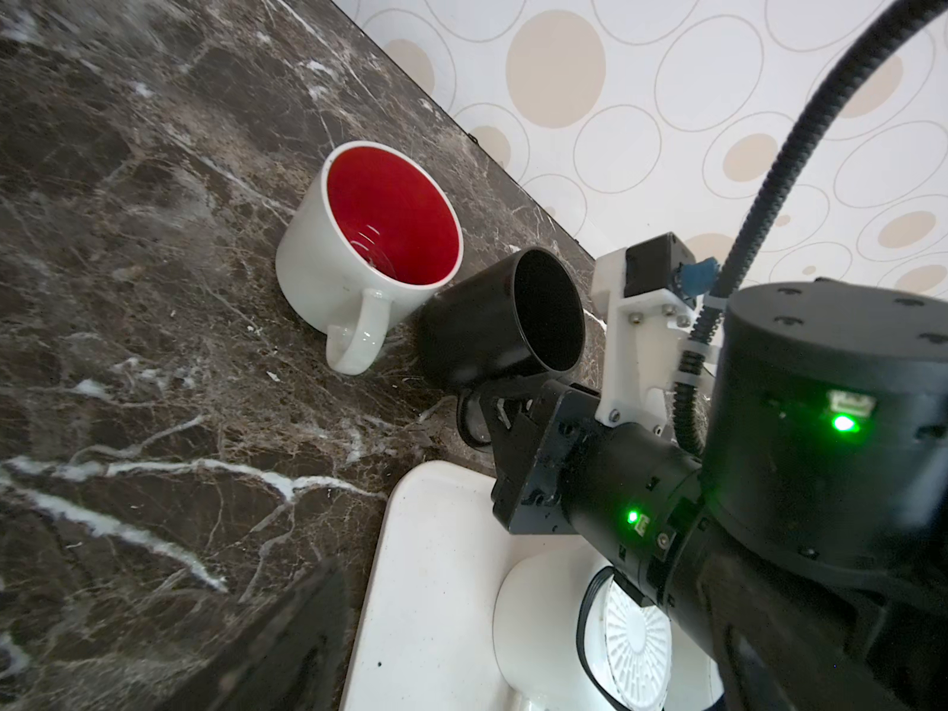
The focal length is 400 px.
Operator: From the camera's view, would pushing the handle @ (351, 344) on its left side make it slide toward the black mug @ (502, 324)?
A: yes
B: no
Robot: A
Operator: From this camera angle, which side of the black mug @ (502, 324) should you search to find the handle: left or right?
A: left
B: right
Robot: A
Operator: Which edge of the image, left or right, is the gripper closer to than the red-lined white mug @ (403, 235) is?
A: left
B: right
Robot: B
Operator: As the wrist camera sees it, which direction, right or left, takes the gripper away from contact with the red-lined white mug @ (403, 235)?
A: right
B: left
Robot: A
